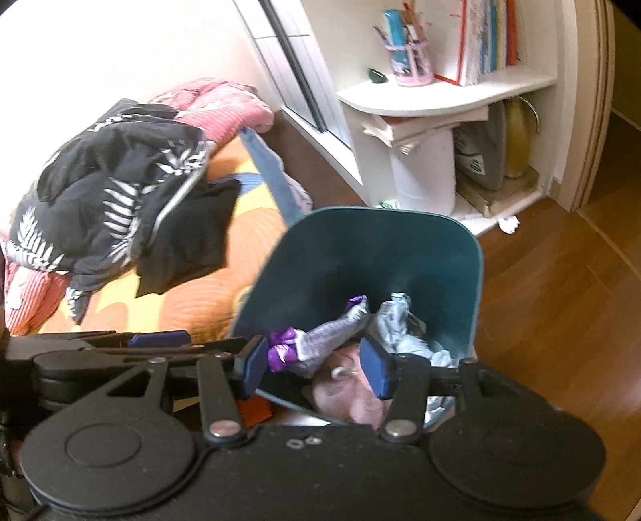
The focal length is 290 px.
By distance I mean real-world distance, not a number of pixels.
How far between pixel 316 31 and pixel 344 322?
2.111ft

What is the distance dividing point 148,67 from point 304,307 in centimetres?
174.0

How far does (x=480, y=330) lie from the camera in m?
0.637

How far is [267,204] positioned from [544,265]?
0.739m

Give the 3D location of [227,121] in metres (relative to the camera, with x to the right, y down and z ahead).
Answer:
(-0.233, -0.415, 0.713)

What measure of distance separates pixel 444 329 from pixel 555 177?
0.739 meters

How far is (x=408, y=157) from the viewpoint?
683mm

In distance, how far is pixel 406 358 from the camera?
9.5cm

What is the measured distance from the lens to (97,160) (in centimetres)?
51.7

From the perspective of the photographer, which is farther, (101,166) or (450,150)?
(450,150)

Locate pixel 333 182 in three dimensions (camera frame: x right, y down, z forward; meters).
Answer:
(0.083, -0.378, 1.194)

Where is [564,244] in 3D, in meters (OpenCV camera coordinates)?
(0.742, -0.087, 0.645)

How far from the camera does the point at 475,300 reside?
23.6 cm

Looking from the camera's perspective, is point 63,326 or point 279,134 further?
point 279,134

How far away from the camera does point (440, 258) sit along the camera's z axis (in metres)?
0.333

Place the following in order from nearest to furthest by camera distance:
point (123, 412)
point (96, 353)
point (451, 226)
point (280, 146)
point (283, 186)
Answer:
point (123, 412) < point (96, 353) < point (451, 226) < point (283, 186) < point (280, 146)

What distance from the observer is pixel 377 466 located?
0.046 m

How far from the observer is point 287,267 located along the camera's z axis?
366mm

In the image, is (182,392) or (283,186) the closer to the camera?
(182,392)

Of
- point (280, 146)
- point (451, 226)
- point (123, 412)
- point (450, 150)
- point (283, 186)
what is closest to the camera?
point (123, 412)

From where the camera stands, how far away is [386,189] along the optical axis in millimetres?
901

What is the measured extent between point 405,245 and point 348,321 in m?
0.122

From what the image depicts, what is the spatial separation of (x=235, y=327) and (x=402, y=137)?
1.753ft
